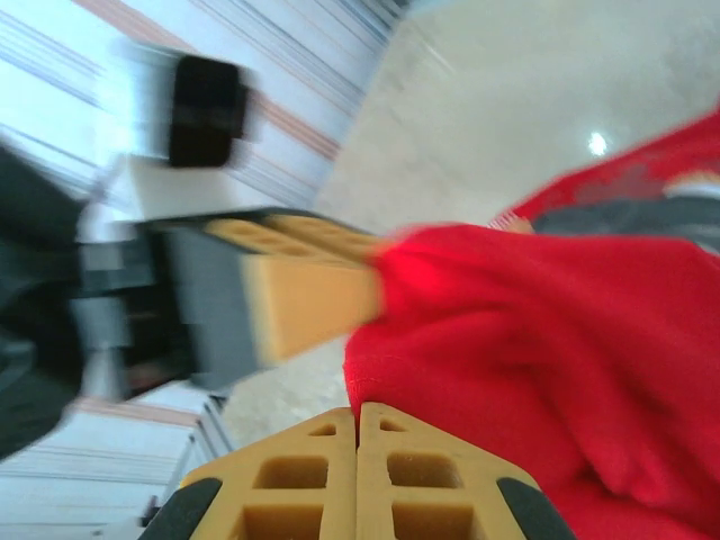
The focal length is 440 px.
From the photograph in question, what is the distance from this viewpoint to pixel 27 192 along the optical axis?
188mm

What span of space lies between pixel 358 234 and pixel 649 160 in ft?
0.772

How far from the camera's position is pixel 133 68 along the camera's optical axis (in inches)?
6.33

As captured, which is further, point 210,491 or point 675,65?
point 675,65

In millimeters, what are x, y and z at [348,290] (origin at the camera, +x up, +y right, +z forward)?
(-7, -3, 137)

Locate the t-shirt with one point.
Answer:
(563,360)

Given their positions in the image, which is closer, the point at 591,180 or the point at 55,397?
the point at 55,397

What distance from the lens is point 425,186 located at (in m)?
0.521

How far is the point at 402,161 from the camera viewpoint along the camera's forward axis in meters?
0.573

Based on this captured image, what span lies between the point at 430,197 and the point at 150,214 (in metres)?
0.379

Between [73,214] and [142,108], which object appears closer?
[142,108]

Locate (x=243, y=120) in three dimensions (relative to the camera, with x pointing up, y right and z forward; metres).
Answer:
(0.062, -0.048, 0.187)

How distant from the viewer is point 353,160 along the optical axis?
26.23 inches

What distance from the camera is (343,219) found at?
0.631 m

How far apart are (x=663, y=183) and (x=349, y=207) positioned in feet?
1.342

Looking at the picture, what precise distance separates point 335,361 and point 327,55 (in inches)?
19.93

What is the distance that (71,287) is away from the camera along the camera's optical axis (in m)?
0.197

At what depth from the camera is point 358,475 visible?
0.065m
